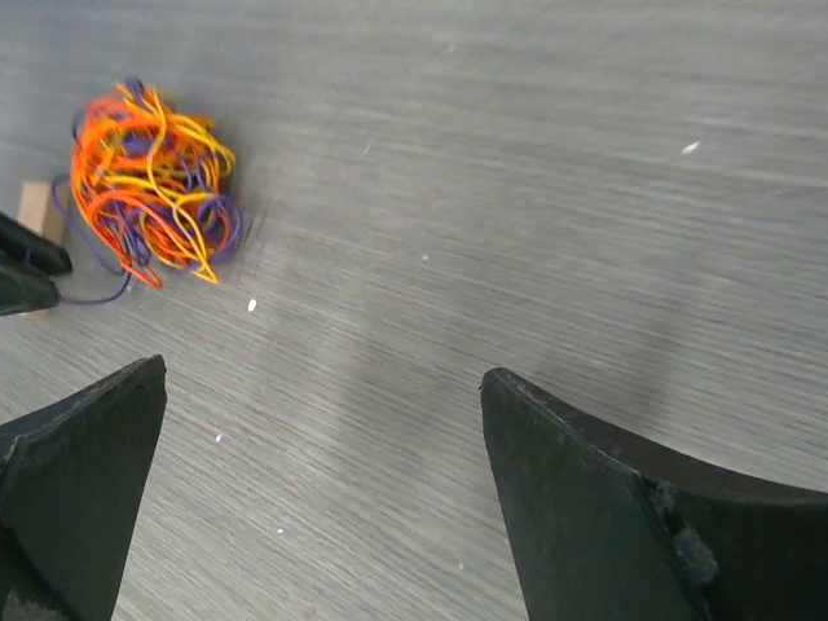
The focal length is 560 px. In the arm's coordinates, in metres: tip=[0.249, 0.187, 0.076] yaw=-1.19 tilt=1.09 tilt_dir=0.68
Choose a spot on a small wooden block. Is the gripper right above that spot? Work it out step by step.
Small wooden block: at (44, 214)
Spot straight below the gripper: (417, 378)
Error right in the picture ≈ -0.214 m
Error up in the picture ≈ 0.092 m
Picture right, in the arm's axes = (cos(yaw), sin(yaw)) = (cos(-1.19), sin(-1.19)) = (0.372, -0.928)
Picture up, in the arm's axes = (-sin(yaw), cos(yaw)) = (0.928, 0.372)
Move = error right × picture right + error up × picture up = -0.214 × (0.372, -0.928) + 0.092 × (0.928, 0.372) = (0.006, 0.233) m
Goal = tip + move = (0.249, 0.187) + (0.006, 0.233) = (0.255, 0.420) m
Distance to move = √(0.006² + 0.233²) = 0.233 m
Lined up (within 0.02 m)? 0.233 ≥ 0.02, so no
